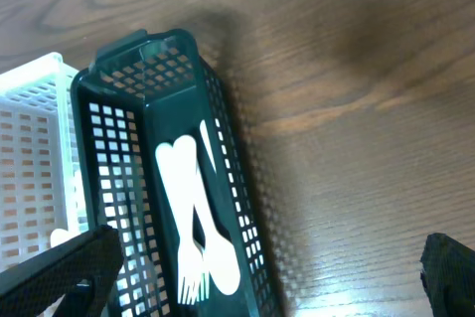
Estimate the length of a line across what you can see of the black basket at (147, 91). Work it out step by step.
Actual size ≈ 13.4 cm
Edge pixels: (86, 200), (242, 164)
Size in pixels = √((242 - 86)² + (200 - 164)²) = 160 px
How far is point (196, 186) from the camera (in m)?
0.316
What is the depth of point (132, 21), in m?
0.384
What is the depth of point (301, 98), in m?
0.312
